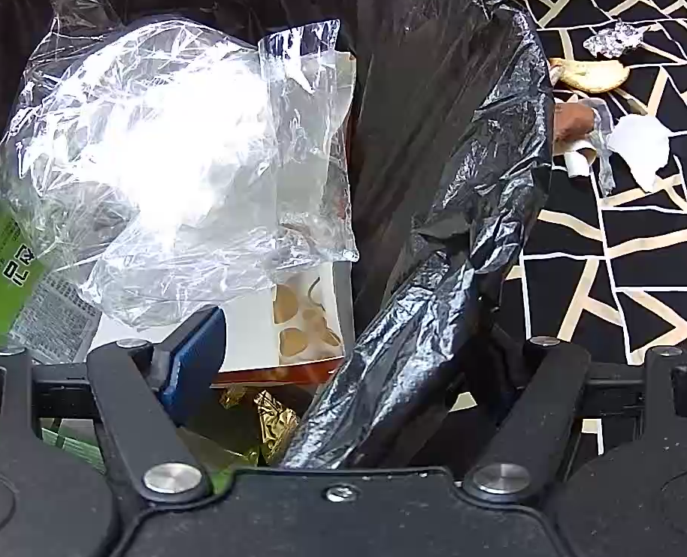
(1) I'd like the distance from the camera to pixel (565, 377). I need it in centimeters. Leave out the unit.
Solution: 8.5
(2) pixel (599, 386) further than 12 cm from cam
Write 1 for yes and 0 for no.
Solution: 0
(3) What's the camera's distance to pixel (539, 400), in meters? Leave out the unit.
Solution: 0.080
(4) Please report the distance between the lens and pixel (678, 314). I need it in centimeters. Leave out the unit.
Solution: 33.2
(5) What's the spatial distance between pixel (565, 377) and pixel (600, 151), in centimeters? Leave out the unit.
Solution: 36.1
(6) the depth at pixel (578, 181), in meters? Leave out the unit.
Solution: 0.391
